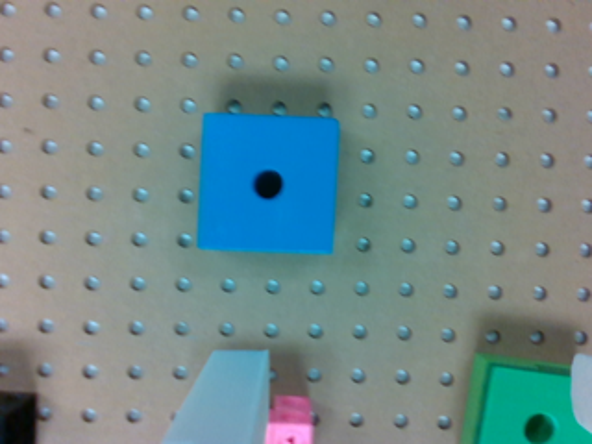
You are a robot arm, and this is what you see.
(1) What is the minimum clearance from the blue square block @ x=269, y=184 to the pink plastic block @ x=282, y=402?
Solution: 8.5 cm
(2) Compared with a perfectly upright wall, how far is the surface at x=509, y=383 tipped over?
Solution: 89 deg
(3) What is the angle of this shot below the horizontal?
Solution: 87 deg
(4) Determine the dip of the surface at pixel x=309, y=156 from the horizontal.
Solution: 2 deg
